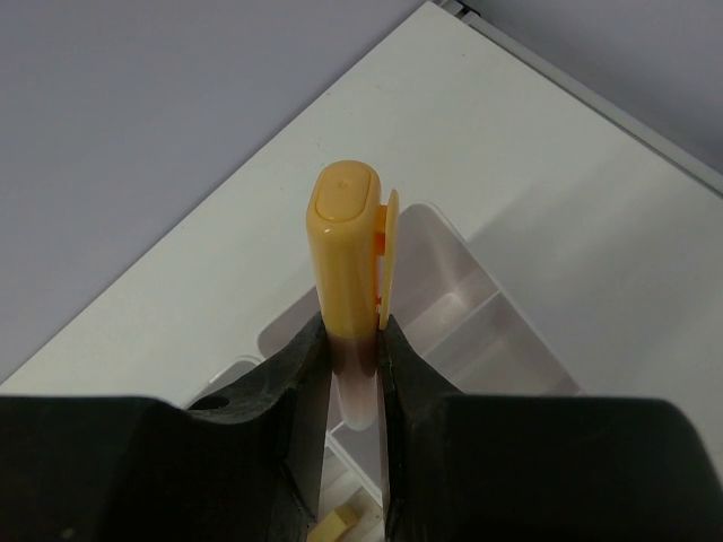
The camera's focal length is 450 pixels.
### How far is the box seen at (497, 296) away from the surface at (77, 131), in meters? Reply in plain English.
Straight-line distance, the box seen at (497, 296) to the surface at (77, 131): 0.284 m.

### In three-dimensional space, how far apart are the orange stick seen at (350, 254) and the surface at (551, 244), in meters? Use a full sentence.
Taking depth into account, the orange stick seen at (350, 254) and the surface at (551, 244) are 0.240 m apart.

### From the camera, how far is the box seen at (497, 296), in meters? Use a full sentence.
Along the camera's viewing axis, the box seen at (497, 296) is 0.185 m out.

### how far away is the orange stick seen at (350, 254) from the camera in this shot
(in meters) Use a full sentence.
Relative to the camera, the orange stick seen at (350, 254) sits at a depth of 0.092 m.

